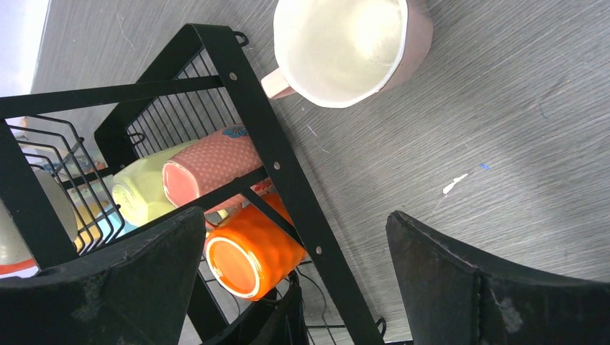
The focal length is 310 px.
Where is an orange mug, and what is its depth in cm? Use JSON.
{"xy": [252, 254], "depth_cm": 28.8}
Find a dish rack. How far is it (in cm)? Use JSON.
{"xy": [202, 100], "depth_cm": 40.2}
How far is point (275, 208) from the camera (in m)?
0.31
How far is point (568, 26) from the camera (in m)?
0.20
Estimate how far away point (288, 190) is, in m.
0.31
